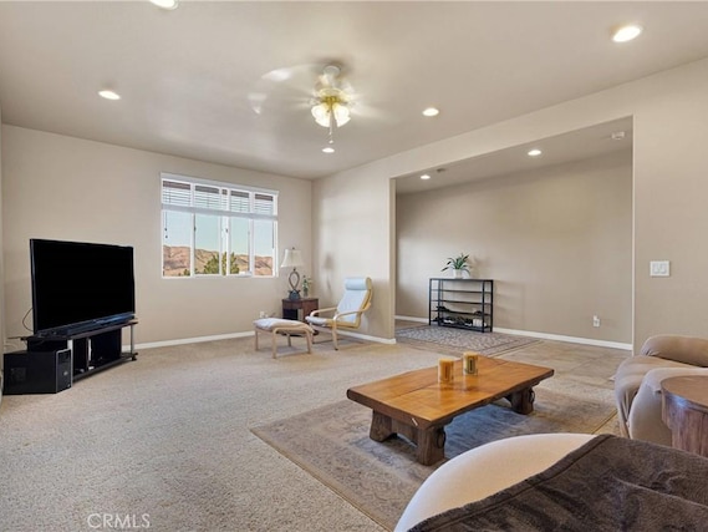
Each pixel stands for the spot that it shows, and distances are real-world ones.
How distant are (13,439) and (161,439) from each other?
0.88m

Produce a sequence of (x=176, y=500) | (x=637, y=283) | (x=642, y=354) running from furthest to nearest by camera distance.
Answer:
(x=637, y=283) → (x=642, y=354) → (x=176, y=500)

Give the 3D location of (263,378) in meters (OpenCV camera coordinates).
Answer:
(-0.85, 1.05, 3.63)

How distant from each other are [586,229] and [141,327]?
20.2ft

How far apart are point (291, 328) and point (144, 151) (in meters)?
3.03

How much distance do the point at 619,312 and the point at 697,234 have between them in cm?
253

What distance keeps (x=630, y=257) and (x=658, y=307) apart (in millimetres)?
2307

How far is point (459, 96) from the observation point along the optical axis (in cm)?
338

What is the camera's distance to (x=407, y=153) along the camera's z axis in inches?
198

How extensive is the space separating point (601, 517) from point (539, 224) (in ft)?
18.4

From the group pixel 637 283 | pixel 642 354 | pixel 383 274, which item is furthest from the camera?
pixel 383 274

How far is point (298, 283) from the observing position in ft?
21.5

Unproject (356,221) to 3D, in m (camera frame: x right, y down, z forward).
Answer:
(0.05, -0.69, 5.86)

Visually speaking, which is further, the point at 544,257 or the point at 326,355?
the point at 544,257

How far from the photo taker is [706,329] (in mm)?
2676

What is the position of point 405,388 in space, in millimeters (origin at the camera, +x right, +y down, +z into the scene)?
(315, 746, 2318)

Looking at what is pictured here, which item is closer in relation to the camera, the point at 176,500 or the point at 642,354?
the point at 176,500

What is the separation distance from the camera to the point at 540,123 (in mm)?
3618

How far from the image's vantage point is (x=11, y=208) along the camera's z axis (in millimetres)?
4277

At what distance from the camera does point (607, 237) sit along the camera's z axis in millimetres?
5039

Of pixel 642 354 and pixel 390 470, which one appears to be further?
pixel 642 354

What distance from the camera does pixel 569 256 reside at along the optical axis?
5.42m

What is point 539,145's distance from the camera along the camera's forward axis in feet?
13.2
